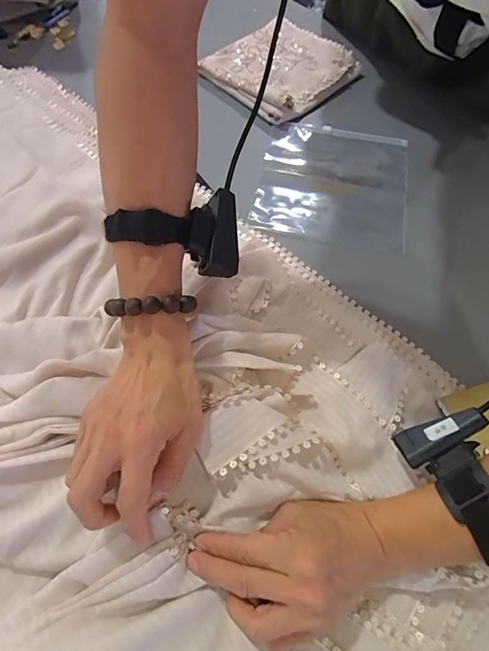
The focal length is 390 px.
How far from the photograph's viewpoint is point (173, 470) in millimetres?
298

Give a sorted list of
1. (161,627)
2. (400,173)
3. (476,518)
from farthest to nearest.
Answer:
(400,173) → (161,627) → (476,518)

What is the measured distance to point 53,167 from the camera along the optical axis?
48.8 centimetres

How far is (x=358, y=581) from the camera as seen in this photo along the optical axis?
11.07 inches

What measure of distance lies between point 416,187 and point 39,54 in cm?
64.3

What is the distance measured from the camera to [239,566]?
28.3 centimetres

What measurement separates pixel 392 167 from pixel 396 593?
0.50 metres

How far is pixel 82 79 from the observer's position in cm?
59.7

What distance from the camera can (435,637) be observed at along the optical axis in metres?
0.30

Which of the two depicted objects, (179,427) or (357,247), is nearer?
(179,427)

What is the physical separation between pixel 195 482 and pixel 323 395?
0.14 metres

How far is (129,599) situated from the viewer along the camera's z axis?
0.957 ft

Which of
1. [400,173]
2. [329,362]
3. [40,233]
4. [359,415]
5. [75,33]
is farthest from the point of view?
[75,33]

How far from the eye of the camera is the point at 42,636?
28.6 cm

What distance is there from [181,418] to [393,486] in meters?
0.20

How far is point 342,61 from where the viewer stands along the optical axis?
0.60m

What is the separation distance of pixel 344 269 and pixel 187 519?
0.32m

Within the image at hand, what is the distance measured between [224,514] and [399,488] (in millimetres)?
152

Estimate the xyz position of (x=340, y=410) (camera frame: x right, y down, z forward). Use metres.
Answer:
(0.089, 0.079, 0.358)

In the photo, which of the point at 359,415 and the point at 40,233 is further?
the point at 40,233

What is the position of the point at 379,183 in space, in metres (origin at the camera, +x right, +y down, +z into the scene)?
(0.183, -0.193, 0.523)

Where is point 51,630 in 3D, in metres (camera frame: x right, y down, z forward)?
(-0.143, 0.227, 0.288)

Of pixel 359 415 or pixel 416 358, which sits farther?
pixel 416 358
